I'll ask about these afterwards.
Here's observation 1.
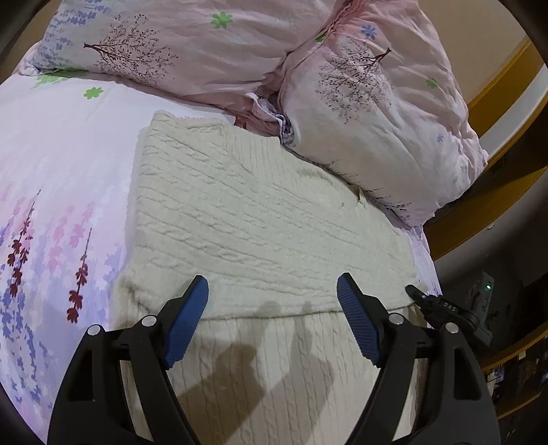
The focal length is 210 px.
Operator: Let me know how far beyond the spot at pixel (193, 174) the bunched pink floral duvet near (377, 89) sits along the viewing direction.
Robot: 6.2cm
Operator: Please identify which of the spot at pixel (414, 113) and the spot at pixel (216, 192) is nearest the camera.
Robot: the spot at pixel (216, 192)
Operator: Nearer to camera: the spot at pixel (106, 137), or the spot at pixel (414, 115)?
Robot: the spot at pixel (106, 137)
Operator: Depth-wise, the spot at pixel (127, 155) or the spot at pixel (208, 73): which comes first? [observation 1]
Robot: the spot at pixel (127, 155)
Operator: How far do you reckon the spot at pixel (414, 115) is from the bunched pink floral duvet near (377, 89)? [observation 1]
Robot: 9.1cm
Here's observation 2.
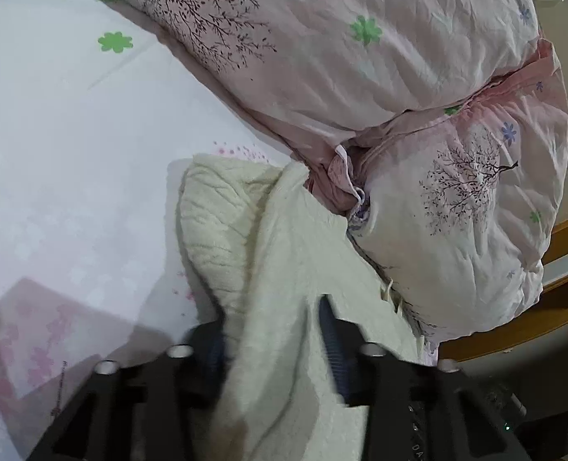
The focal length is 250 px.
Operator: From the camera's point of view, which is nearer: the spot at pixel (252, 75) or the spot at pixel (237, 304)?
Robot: the spot at pixel (237, 304)
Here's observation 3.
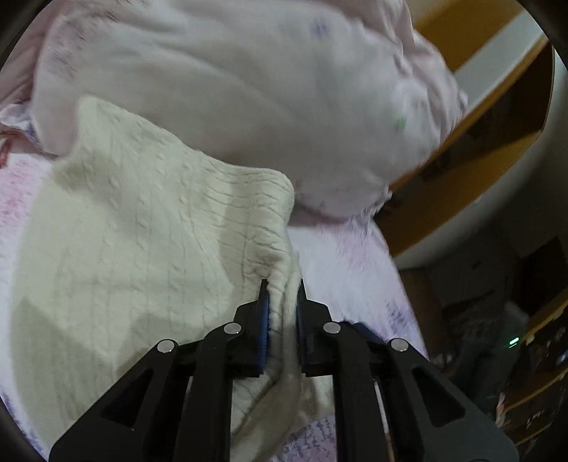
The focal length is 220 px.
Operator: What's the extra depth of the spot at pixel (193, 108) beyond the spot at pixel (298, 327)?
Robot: 7.2cm
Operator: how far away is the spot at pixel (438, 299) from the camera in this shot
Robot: 284.6cm
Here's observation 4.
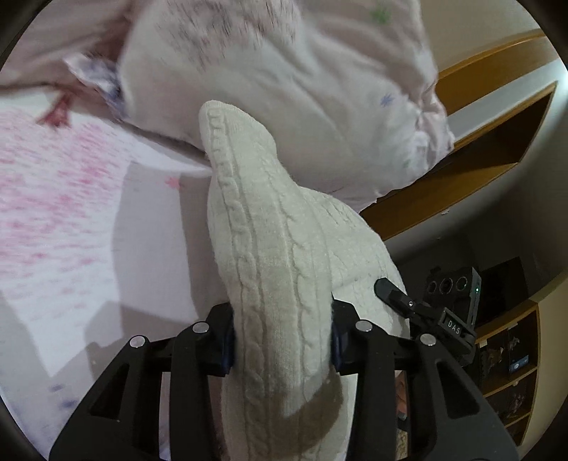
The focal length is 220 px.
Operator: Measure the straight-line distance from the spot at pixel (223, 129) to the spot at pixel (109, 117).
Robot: 14.4cm
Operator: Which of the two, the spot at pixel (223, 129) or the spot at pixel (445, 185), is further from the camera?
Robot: the spot at pixel (445, 185)
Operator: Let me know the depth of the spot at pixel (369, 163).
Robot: 28.0cm
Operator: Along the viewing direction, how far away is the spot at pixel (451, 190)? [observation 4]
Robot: 132.9cm
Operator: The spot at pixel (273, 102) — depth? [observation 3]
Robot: 17.2cm
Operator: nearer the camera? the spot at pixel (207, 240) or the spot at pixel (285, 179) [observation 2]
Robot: the spot at pixel (207, 240)
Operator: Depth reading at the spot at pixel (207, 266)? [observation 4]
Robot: 17.8cm
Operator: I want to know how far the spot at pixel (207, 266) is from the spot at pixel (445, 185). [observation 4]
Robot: 183.6cm
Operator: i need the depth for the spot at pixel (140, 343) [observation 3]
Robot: 8.4cm
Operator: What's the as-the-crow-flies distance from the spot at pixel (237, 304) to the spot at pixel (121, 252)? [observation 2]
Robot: 5.5cm
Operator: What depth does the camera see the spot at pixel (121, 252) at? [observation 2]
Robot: 9.0cm
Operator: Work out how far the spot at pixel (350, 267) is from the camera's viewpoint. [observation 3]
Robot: 32.6cm
